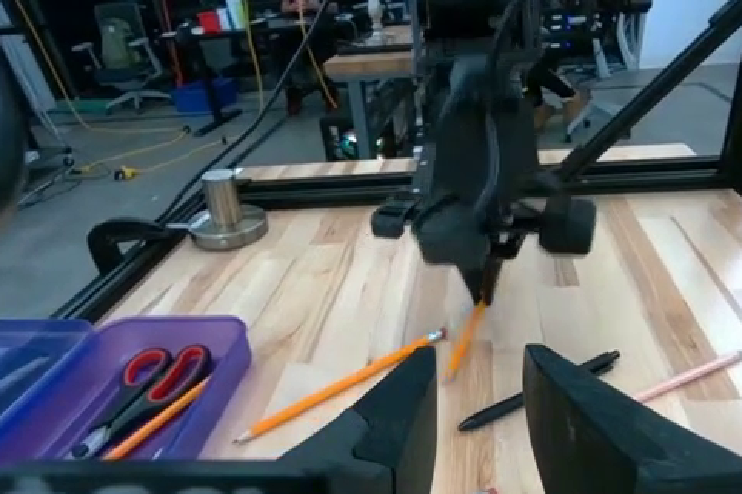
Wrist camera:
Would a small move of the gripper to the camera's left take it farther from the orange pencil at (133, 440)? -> No.
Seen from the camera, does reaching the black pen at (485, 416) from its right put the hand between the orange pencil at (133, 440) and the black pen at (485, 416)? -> No.
